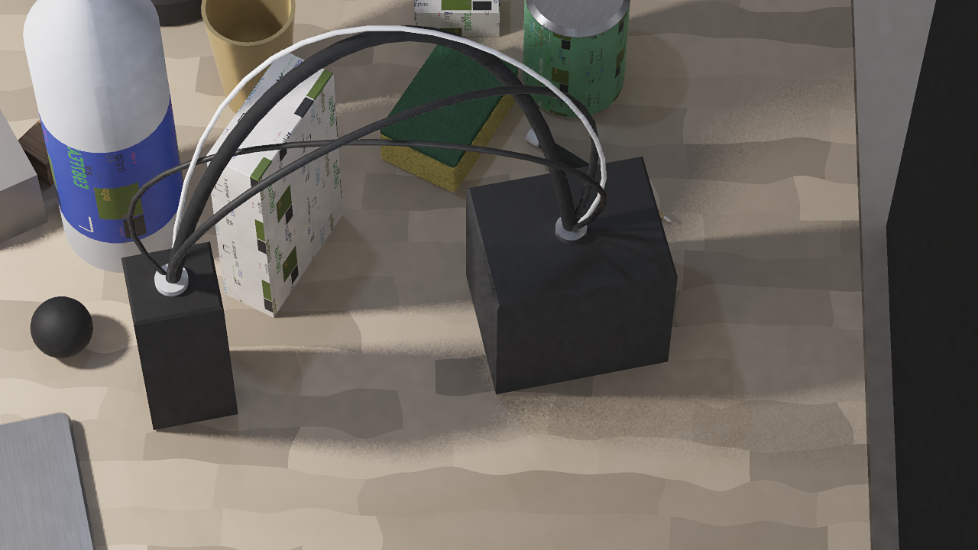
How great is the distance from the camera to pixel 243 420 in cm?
212.3

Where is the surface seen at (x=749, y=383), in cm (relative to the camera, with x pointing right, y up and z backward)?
(17.9, -7.5, -214.0)

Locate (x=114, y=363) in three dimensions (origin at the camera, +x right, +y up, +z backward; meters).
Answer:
(-0.259, -0.061, -2.145)

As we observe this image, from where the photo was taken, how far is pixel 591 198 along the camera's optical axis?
81.70 inches

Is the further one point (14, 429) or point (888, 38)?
point (888, 38)

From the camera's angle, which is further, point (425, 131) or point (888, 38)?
point (888, 38)

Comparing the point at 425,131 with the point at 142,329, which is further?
the point at 425,131

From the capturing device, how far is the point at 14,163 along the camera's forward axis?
2.15 meters

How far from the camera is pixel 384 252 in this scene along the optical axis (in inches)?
86.29

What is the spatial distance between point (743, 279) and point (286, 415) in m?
0.34

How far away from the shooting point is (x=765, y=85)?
2265mm

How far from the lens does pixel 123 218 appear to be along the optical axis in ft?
6.96

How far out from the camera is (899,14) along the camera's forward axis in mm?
3224

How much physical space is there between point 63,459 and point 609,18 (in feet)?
1.58

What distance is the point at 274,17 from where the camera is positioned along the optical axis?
7.261 ft

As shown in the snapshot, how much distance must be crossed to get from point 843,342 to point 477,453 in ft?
0.88

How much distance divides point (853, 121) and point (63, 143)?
1.902ft

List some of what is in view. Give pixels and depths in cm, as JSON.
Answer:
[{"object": "can", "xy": [576, 50], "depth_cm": 217.2}, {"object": "sponge", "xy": [446, 121], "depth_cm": 220.1}]
